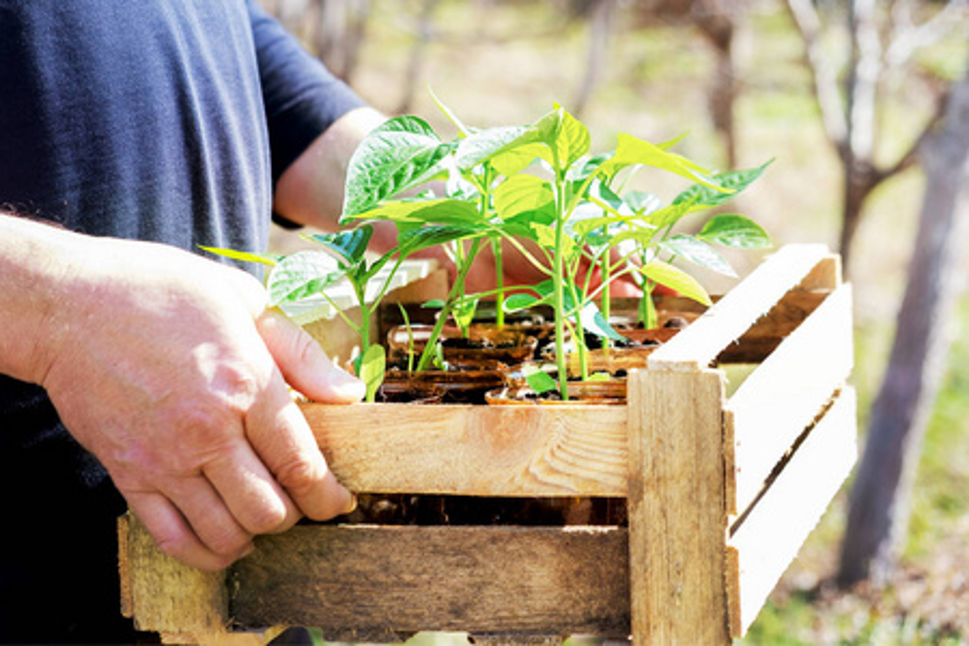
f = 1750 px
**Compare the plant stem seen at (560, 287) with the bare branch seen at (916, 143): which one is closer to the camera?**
Should be the plant stem.

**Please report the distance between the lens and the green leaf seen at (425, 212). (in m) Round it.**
1.2 meters or so.

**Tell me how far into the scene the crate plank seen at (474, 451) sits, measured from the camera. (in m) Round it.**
The camera is 1.1 meters from the crate plank seen at (474, 451).

